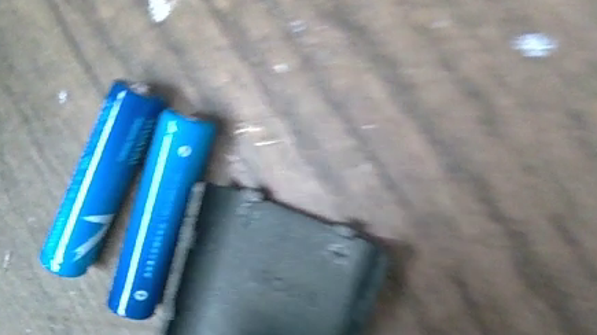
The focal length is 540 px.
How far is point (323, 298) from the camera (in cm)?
10.5
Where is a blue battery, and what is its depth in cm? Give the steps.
Pixel: (100, 180)
Edge pixels: (59, 275), (143, 84)
Apparent span = √((143 − 59)² + (275 − 84)²) = 209 px
True span ≈ 4.4 cm
Distance = focal length × true span / apparent span = 540 × 4.4 / 209 = 11.4 cm
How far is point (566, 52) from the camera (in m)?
0.091
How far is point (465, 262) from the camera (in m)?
0.100
